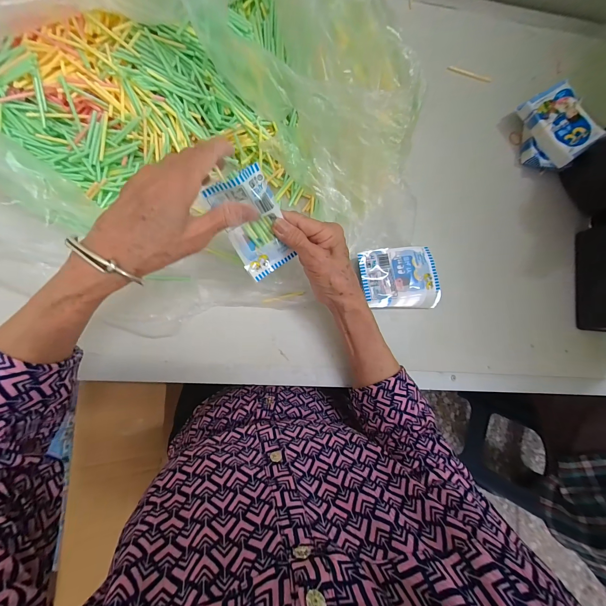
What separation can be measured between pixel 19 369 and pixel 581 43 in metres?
0.92

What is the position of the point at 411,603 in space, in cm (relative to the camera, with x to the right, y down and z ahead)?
(6.6, 18.1, 16.5)

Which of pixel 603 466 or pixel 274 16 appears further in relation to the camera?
pixel 603 466

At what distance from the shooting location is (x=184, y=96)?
1.090 feet

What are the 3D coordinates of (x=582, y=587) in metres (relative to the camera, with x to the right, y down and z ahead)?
(1.032, 1.051, 1.006)

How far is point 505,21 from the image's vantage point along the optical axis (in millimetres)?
433

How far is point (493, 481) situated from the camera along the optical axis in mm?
871

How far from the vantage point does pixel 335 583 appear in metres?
0.16

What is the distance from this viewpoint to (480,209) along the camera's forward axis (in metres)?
0.48

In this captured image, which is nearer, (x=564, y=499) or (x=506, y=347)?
(x=506, y=347)

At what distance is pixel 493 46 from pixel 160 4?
49.0 centimetres

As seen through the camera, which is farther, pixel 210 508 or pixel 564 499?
pixel 564 499

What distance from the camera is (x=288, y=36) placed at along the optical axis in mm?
314

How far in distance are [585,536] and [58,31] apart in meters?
1.16

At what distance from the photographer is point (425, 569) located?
0.584 ft

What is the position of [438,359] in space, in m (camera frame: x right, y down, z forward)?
(0.239, 0.099, 0.480)

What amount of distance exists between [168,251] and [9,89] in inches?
12.69

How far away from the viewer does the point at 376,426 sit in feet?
1.06

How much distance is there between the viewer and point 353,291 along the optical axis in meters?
0.29

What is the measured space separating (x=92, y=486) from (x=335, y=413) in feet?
1.29

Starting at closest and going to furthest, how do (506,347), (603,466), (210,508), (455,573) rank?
(455,573) → (210,508) → (506,347) → (603,466)

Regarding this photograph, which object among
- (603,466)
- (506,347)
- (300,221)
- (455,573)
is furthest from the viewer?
(603,466)

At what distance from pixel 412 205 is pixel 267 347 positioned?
262 millimetres
